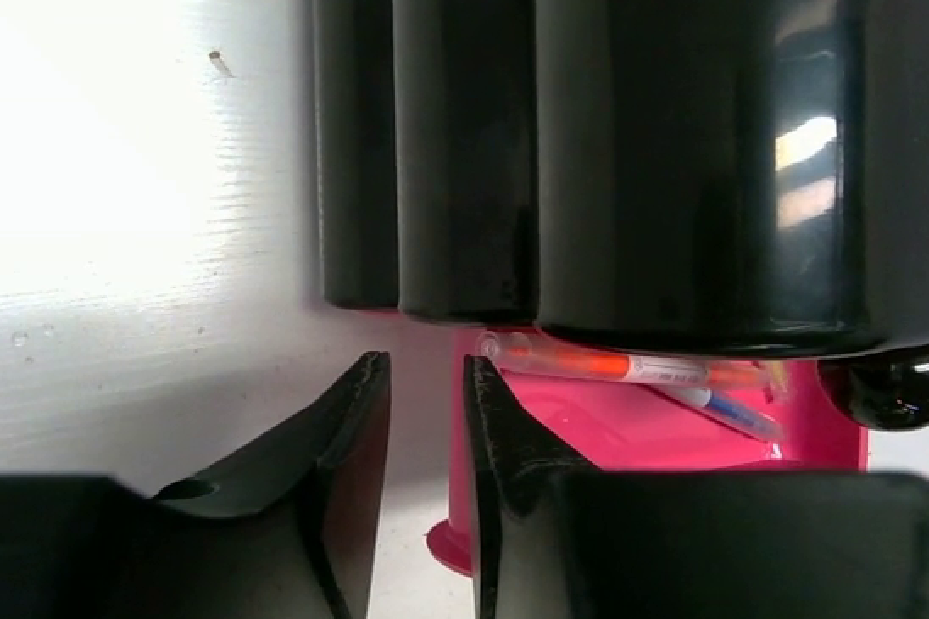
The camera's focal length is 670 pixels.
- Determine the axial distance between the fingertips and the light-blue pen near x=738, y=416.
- 3.6 centimetres
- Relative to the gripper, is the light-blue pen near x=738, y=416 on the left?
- No
